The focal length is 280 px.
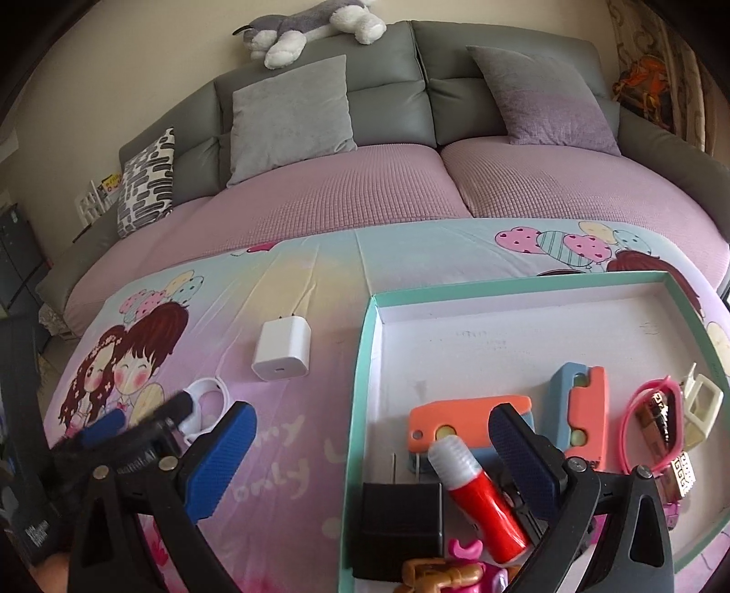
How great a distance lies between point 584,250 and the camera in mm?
232

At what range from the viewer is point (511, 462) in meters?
0.082

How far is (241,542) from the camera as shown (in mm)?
126

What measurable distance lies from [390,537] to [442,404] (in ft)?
0.251

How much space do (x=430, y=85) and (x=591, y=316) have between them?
90.7 centimetres

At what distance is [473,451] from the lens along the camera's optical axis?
124mm

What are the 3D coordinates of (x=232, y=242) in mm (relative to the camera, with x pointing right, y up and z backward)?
(-241, 139, -435)

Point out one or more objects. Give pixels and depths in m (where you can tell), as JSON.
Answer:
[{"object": "red tube", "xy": [478, 501], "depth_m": 0.098}, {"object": "black charger", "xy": [397, 525], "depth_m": 0.101}, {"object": "grey sofa", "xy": [388, 105], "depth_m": 0.672}, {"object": "teal box", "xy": [365, 388], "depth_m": 0.166}, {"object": "watch", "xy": [205, 397], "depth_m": 0.211}, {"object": "plush dog", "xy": [310, 27]}]

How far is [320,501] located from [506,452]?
0.115m

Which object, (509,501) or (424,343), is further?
(424,343)

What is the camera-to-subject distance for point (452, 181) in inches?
20.23

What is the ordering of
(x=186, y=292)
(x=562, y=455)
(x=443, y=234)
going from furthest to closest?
(x=186, y=292)
(x=443, y=234)
(x=562, y=455)

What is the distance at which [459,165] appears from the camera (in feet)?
1.812

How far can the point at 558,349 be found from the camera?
0.555 ft

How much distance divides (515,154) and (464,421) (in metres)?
0.608

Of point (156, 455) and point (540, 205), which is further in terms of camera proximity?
point (540, 205)

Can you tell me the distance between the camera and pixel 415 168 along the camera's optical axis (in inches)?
19.98

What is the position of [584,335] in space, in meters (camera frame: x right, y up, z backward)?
(0.163, -0.010, -0.169)
